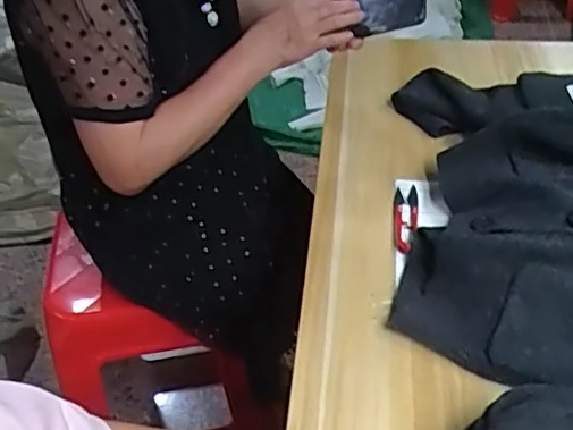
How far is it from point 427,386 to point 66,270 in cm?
63.5

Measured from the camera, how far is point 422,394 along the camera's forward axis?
0.574 meters

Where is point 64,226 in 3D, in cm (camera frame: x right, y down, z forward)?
(-35.3, 1.8, 103.0)

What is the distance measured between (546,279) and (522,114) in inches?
8.97

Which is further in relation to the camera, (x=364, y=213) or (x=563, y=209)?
(x=364, y=213)

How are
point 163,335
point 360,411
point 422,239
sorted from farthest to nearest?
1. point 163,335
2. point 422,239
3. point 360,411

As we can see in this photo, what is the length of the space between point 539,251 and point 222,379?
1.018 m

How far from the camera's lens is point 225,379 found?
1.480 meters

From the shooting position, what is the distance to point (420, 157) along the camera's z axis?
2.662ft

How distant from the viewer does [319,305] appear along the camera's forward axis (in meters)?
0.644

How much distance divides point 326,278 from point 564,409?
0.886ft

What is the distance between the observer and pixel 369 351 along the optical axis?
60.9cm

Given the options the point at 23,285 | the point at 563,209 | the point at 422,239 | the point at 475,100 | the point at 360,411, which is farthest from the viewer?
the point at 23,285

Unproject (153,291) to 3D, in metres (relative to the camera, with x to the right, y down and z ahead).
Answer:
(-0.184, 0.105, 0.898)

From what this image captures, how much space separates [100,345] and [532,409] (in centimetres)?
67.7

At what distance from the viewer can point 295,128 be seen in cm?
200.7

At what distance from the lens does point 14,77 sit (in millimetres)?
2300

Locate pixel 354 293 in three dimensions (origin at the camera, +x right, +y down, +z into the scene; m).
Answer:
(0.069, 0.079, 0.655)

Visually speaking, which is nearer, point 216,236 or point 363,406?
point 363,406

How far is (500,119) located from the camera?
2.447 feet

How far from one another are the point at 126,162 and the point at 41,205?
1.299 meters

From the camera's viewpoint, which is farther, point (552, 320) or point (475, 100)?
point (475, 100)

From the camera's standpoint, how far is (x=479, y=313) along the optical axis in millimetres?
595
